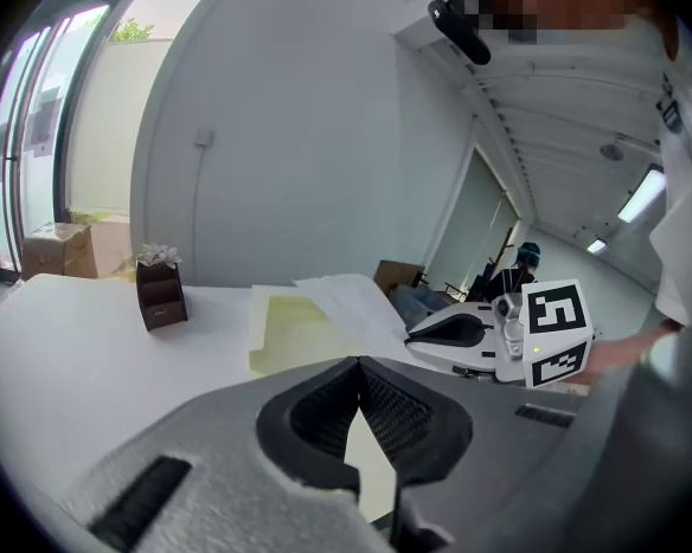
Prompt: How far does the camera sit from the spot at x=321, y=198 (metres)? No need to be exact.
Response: approximately 1.02 m

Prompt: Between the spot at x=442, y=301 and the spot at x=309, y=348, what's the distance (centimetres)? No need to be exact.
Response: approximately 157 cm

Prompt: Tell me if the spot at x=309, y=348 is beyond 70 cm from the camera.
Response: nope

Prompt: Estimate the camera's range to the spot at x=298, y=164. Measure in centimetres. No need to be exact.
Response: approximately 87 cm

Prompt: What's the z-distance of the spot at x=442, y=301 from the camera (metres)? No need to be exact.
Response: approximately 1.59 m

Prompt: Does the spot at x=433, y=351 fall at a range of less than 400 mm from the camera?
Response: yep

